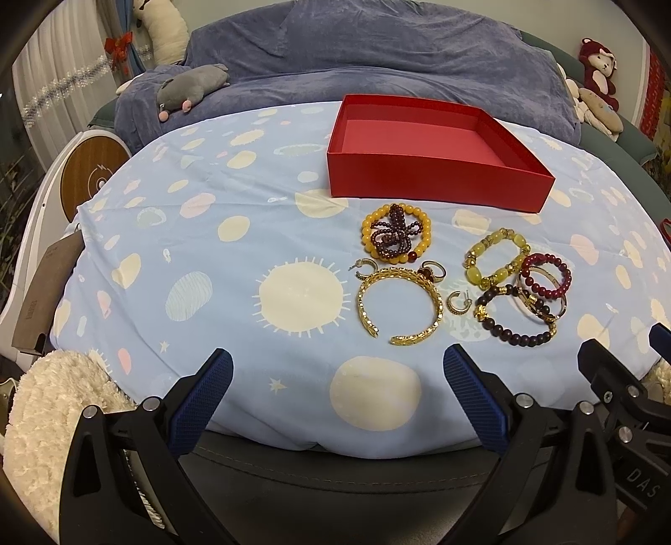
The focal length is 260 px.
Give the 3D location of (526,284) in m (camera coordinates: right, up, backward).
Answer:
(0.151, -0.009, -0.164)

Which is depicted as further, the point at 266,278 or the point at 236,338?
the point at 266,278

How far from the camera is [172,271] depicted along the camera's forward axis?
203 mm

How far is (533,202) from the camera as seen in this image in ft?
0.694

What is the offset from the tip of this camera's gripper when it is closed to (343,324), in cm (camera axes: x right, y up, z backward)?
(0.5, 0.1, -3.5)

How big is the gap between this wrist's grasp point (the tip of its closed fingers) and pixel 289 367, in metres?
0.041

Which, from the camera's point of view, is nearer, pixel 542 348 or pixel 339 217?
pixel 542 348

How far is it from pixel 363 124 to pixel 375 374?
37.6 centimetres

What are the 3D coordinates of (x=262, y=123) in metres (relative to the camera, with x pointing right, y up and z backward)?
(-0.141, 0.286, -0.422)

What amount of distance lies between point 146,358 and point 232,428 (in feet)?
0.276

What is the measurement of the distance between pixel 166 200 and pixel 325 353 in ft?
0.966

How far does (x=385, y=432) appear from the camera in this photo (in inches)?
4.75

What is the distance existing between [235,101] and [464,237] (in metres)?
1.025

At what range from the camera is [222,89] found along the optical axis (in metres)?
0.925

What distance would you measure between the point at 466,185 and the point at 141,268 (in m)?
0.332

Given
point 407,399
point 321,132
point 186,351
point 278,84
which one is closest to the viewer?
point 407,399

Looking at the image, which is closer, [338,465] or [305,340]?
[338,465]

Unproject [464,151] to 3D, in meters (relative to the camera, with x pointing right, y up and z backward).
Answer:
(0.185, 0.173, -0.309)

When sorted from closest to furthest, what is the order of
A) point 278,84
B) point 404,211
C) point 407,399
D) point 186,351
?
point 407,399
point 186,351
point 404,211
point 278,84

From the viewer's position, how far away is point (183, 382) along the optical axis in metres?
0.077

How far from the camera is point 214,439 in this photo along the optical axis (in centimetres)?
12.1

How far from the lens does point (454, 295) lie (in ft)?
0.562

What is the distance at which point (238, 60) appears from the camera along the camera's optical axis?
1020mm

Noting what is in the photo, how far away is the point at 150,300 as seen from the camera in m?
0.184

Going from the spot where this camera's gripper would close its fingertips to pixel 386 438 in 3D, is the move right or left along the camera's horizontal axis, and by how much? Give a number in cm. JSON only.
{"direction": "right", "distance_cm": 2.8}

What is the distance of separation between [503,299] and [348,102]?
0.374m

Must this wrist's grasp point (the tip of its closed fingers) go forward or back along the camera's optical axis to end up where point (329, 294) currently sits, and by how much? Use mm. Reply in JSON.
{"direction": "forward", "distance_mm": 49}
